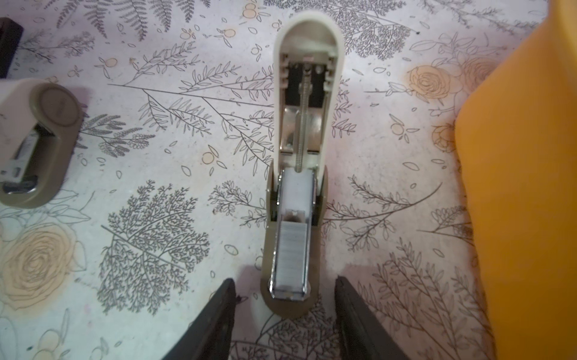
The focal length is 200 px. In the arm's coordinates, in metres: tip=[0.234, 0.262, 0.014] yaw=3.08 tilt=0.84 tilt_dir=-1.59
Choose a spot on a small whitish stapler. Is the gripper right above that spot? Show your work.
Small whitish stapler: at (309, 45)
Going straight down, the gripper lands at: (282, 290)
Gap right in the picture ≈ 0.011 m
Gap up in the picture ≈ 0.070 m
Picture right, in the arm's axes = (cos(yaw), sin(yaw)) = (cos(3.08), sin(3.08)) = (-0.998, 0.062)
Picture up, in the arm's axes = (-sin(yaw), cos(yaw)) = (-0.062, -0.998)
Move = gap right · picture right + gap up · picture up = 0.011 · (-0.998, 0.062) + 0.070 · (-0.062, -0.998) = (-0.015, -0.069) m
Goal = tip + move = (0.234, 0.262) + (-0.015, -0.069) = (0.219, 0.193) m
Length of the move = √((-0.015)² + (-0.069)²) = 0.071 m
Lined up (within 0.02 m)? 0.071 ≥ 0.02, so no
